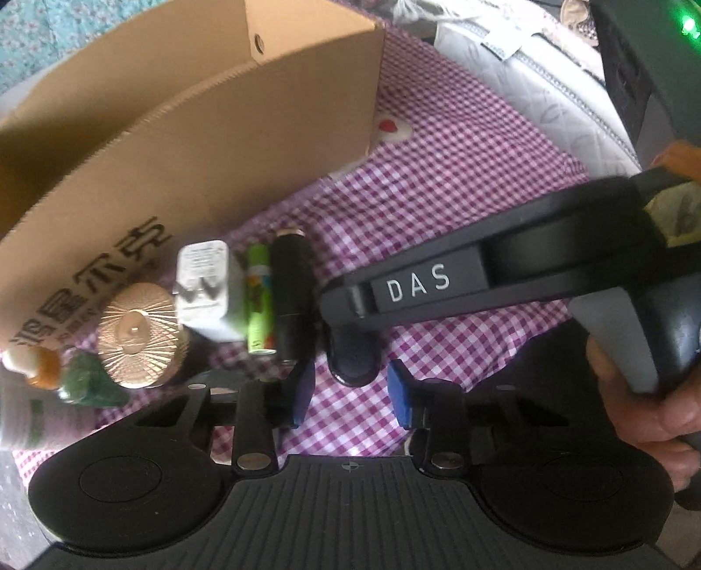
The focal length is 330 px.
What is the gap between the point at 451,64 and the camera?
0.986 feet

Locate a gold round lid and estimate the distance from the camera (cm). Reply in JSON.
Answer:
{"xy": [136, 336], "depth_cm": 14.1}

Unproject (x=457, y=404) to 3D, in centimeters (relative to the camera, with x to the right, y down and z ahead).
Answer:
(2.8, 3.2, 8.4)

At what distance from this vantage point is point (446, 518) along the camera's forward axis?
4.5 cm

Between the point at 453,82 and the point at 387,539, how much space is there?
0.373 meters

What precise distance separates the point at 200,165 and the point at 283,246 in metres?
0.065

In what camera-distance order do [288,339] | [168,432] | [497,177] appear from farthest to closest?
1. [497,177]
2. [288,339]
3. [168,432]

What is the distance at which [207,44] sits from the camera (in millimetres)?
230

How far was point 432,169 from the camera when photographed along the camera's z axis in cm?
23.7

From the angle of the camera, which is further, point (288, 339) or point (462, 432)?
point (288, 339)

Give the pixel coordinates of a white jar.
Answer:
(18,417)

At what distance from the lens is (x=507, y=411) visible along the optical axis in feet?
0.255

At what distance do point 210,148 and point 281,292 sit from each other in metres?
0.085

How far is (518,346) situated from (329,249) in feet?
0.467

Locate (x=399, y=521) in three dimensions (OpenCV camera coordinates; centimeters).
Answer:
(0.7, 3.9, 4.5)

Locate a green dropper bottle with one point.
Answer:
[83,382]

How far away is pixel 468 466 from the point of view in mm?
59

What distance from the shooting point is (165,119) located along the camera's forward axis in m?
0.115

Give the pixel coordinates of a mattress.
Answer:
(548, 97)

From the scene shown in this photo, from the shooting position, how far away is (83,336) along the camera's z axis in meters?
0.179

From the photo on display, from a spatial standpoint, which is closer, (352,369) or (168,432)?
(168,432)
